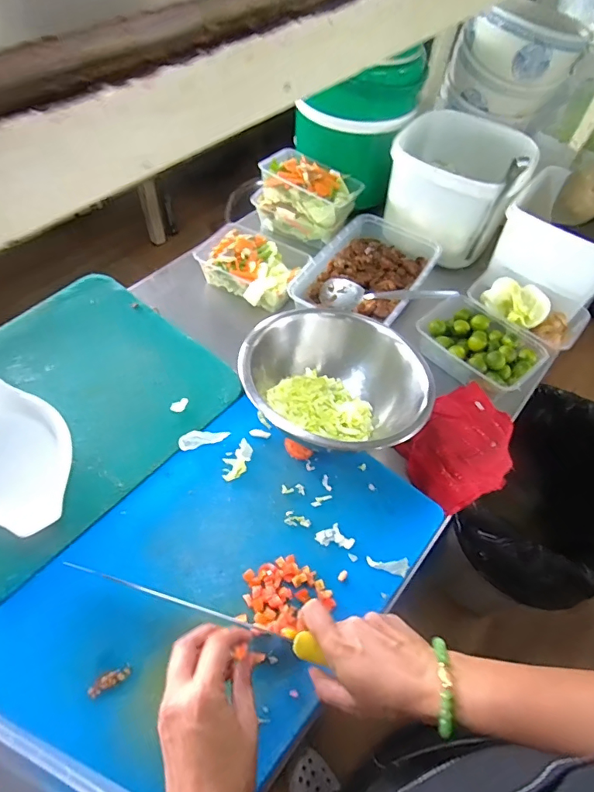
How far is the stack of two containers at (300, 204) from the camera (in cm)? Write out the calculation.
Edge pixels: (258, 164), (353, 211)
Physical span across the line of sight ≈ 19.8 cm
Span in pixels = √((353 − 258)² + (211 − 164)²) = 106 px
Focal length ≈ 460 px
Depth = focal length × physical span / span in pixels = 460 × 19.8 / 106 = 85.9 cm
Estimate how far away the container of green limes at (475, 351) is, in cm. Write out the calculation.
Edge pixels: (423, 315), (529, 379)
Physical span across the line of sight ≈ 18.9 cm
Span in pixels = √((529 − 423)² + (379 − 315)²) = 124 px
Depth = focal length × physical span / span in pixels = 460 × 18.9 / 124 = 70.1 cm
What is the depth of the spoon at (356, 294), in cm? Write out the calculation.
Edge pixels: (319, 294), (459, 294)
Physical span across the line of sight ≈ 21.5 cm
Span in pixels = 459 − 319 = 140 px
Depth = focal length × physical span / span in pixels = 460 × 21.5 / 140 = 70.6 cm
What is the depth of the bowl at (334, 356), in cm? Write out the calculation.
Edge pixels: (239, 379), (433, 379)
Physical span across the line of sight ≈ 24.5 cm
Span in pixels = 433 − 239 = 194 px
Depth = focal length × physical span / span in pixels = 460 × 24.5 / 194 = 58.1 cm
